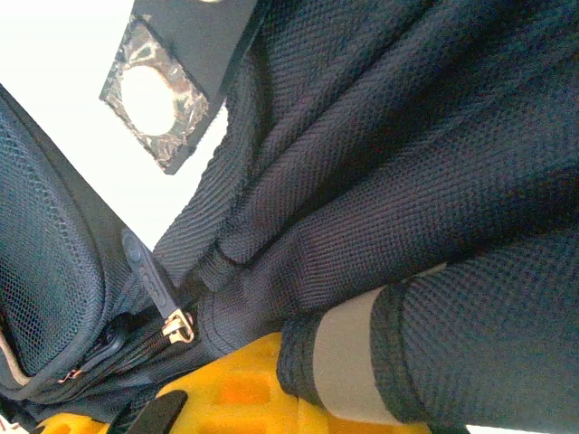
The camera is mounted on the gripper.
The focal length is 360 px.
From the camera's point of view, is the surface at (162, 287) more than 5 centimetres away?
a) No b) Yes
b
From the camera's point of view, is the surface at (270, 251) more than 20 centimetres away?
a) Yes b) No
b
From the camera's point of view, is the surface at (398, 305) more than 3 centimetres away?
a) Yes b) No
a
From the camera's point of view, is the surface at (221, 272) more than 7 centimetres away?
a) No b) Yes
b
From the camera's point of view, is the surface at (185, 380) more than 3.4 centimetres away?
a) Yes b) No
a
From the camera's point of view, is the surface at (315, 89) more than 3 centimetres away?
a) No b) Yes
b
